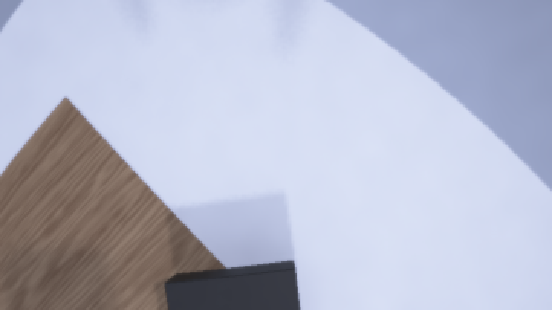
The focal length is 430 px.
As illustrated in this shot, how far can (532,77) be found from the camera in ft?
4.088

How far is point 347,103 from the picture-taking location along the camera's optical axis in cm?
27.8

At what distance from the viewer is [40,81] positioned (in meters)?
0.283

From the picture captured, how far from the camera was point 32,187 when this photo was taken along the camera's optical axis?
27.4 centimetres

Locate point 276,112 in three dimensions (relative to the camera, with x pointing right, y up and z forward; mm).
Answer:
(0, 28, 278)

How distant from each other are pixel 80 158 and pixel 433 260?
0.250 metres

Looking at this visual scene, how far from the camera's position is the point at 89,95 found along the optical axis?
28.1cm

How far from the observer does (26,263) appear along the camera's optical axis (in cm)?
26.8

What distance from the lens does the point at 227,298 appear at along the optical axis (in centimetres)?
23.3

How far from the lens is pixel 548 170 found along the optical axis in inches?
47.87

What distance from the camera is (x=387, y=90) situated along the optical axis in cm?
27.9

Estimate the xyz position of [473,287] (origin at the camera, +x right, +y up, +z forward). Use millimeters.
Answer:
(138, -87, 265)

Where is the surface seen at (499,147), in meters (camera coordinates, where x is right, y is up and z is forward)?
(0.157, 0.008, 0.275)
